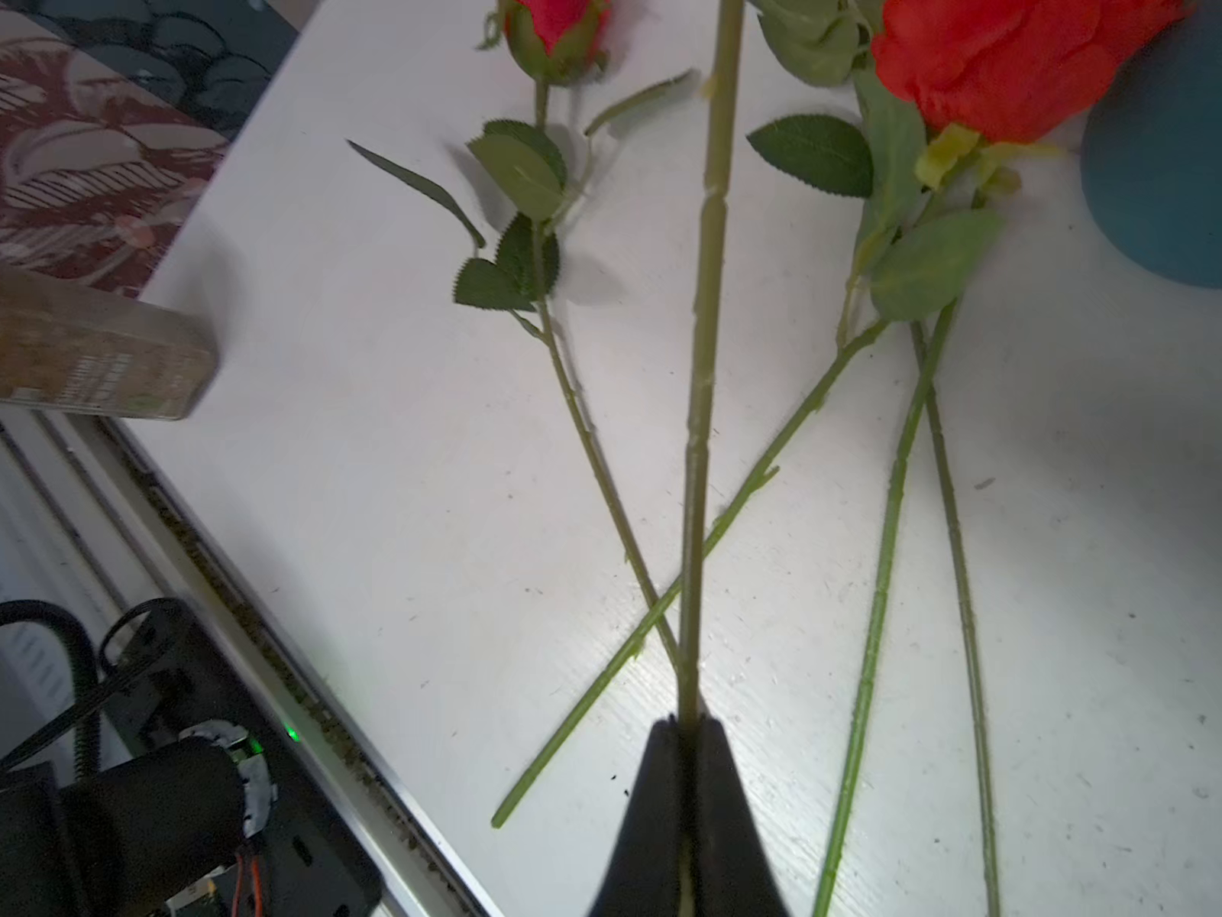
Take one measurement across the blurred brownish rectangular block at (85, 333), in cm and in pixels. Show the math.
True size ≈ 6.1 cm
Opposite edges: (78, 413), (90, 285)
Size in the image = √((90 - 78)² + (413 - 285)²) = 129 px
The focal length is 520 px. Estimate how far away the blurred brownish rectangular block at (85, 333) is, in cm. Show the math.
Distance = focal length · true size / size in the image = 520 · 6.1 / 129 = 24.6 cm
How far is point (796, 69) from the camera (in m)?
0.222
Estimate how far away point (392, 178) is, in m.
0.282
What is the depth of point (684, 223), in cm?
24.3
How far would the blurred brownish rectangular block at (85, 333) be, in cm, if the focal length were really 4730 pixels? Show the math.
Distance = focal length · true size / size in the image = 4730 · 6.1 / 129 = 223.7 cm
